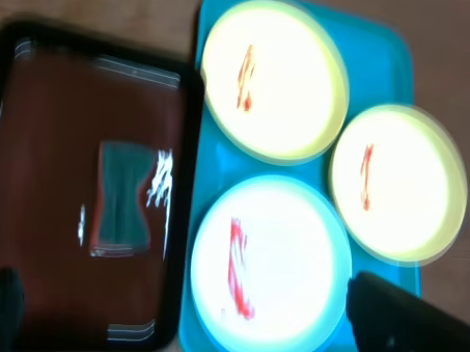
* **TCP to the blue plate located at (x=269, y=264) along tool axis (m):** 0.21
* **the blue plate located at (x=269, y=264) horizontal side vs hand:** right
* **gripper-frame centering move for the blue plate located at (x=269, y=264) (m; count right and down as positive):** (0.09, 0.18)
